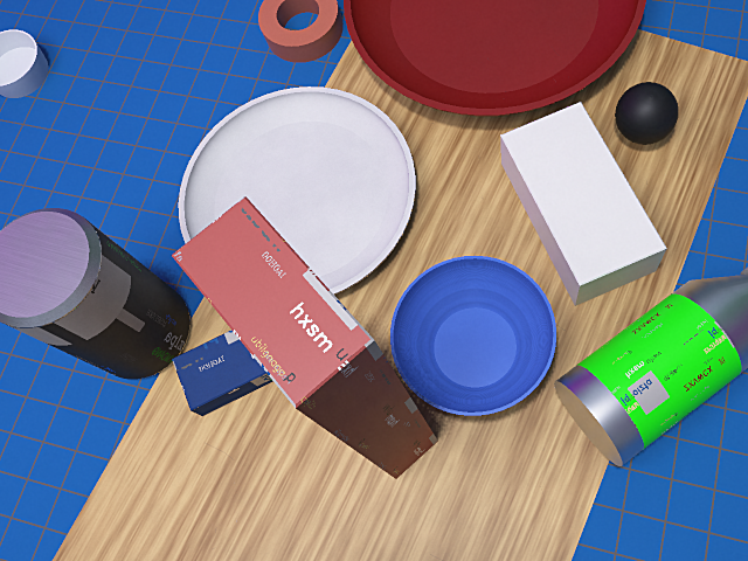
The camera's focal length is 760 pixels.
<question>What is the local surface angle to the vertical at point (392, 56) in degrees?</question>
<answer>about 60°</answer>
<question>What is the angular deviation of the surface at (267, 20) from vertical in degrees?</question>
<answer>about 90°</answer>
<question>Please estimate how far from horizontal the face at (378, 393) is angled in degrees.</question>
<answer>about 90°</answer>
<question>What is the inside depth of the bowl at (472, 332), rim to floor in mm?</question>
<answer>about 30 mm</answer>
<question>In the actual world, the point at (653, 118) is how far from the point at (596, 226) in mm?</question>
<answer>about 84 mm</answer>
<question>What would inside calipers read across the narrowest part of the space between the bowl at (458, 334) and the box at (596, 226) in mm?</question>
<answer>about 20 mm</answer>
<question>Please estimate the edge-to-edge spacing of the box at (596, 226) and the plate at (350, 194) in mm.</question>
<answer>about 58 mm</answer>
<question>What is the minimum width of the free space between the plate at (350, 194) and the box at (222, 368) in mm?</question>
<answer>about 10 mm</answer>
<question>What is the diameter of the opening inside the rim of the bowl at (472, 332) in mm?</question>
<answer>about 92 mm</answer>
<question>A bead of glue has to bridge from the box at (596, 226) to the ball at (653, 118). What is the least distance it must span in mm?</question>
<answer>about 20 mm</answer>
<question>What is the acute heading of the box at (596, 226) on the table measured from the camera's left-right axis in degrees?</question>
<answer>about 69°</answer>
